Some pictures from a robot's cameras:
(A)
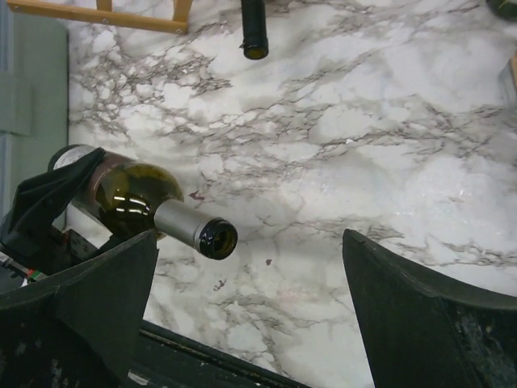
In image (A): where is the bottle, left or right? Left
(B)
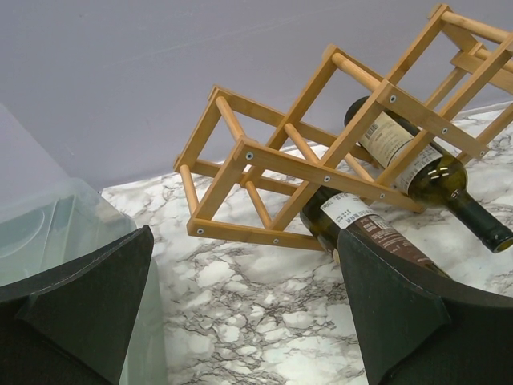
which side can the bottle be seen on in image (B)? Right
